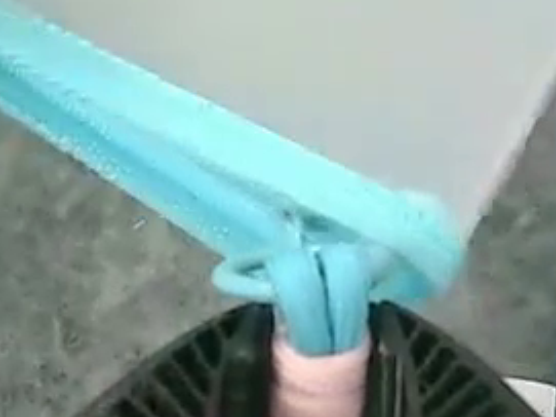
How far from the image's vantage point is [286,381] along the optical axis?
13.0 centimetres

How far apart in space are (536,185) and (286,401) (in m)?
0.169

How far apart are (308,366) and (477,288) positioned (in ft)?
0.499

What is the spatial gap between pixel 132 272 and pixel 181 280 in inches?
0.55

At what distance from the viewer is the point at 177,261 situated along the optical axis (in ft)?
0.892

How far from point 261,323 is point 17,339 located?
154 millimetres

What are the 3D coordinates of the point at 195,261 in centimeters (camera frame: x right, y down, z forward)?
(-2.3, 1.5, 27.2)

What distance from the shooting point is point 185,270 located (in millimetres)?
272

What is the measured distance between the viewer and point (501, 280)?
0.271m

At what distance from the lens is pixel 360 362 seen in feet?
0.427

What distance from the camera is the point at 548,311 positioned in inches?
10.61

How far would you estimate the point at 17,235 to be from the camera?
27.3 centimetres

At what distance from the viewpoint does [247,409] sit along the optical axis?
12.5 centimetres

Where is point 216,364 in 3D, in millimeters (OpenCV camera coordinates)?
(-8, 20, 123)
